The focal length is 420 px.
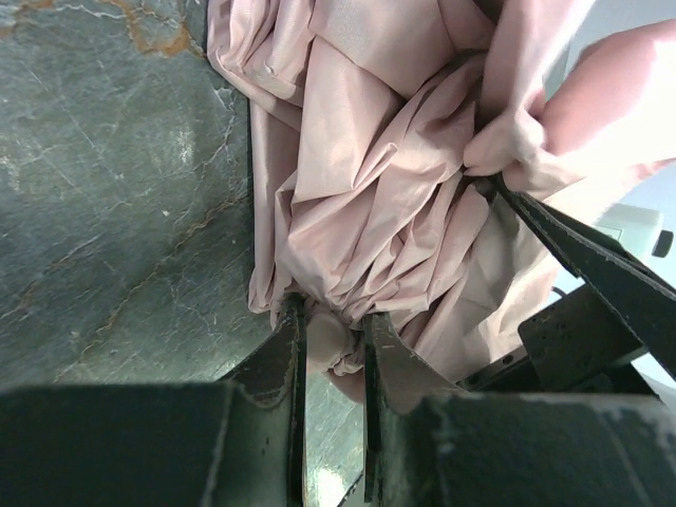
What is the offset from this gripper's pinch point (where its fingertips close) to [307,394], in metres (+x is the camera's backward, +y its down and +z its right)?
(-0.066, 0.053, -0.017)

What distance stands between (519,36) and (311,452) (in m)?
0.225

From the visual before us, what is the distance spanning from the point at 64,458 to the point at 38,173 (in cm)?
8.1

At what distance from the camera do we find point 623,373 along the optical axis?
6.14 inches

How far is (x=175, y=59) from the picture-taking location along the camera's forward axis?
108mm

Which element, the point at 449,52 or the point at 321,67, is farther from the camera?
the point at 449,52

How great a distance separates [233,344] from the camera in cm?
15.7

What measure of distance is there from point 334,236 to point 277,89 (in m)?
0.049

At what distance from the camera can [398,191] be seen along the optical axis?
13.7 cm

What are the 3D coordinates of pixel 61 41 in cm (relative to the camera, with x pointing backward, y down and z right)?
(-8.6, -4.5, -6.0)

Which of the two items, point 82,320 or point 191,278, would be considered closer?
point 82,320

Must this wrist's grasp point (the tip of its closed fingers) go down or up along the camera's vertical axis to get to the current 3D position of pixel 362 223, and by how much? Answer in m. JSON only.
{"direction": "up", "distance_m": 0.030}

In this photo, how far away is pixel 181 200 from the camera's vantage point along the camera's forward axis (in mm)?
121

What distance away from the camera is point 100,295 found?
108mm

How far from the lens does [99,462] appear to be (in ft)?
0.101

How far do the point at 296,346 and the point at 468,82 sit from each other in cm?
11.0

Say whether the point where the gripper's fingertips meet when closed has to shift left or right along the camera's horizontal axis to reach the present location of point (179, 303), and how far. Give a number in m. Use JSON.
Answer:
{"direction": "left", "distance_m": 0.050}

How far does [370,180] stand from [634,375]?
0.126m

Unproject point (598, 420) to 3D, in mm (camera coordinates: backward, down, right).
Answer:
(-32, 13, 20)

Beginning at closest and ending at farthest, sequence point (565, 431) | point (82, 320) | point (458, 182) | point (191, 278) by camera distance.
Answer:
point (565, 431) → point (82, 320) → point (191, 278) → point (458, 182)

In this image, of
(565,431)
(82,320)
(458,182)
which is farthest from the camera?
(458,182)

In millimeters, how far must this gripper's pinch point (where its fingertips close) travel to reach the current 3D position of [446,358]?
71

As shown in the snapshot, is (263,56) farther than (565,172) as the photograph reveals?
No

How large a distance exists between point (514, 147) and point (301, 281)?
83 millimetres

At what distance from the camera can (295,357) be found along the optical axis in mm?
101

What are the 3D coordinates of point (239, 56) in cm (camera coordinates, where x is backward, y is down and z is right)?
(-11.7, -5.7, -3.0)

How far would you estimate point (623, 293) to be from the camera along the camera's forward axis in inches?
5.28
